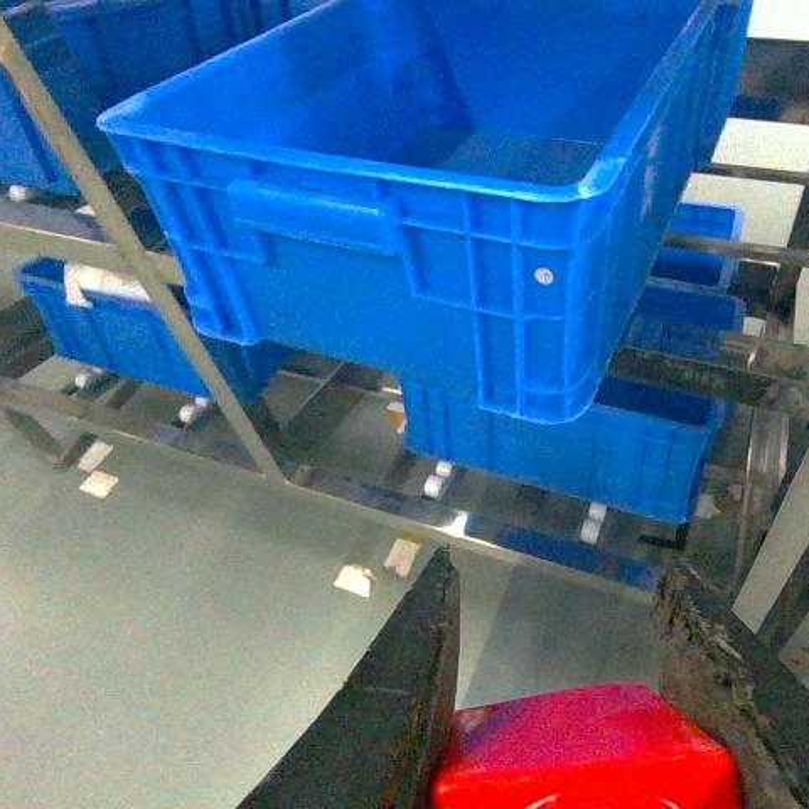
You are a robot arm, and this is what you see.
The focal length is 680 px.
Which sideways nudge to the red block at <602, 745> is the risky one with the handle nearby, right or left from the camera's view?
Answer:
Left
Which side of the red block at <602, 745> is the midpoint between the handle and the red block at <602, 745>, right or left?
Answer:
Left
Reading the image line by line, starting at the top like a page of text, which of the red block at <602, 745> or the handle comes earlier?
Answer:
The handle
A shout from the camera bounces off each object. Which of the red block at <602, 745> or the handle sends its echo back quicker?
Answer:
The red block
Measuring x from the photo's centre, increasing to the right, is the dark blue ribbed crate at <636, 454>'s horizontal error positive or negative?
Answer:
Positive
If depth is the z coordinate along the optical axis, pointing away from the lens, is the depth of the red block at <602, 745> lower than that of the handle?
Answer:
Yes
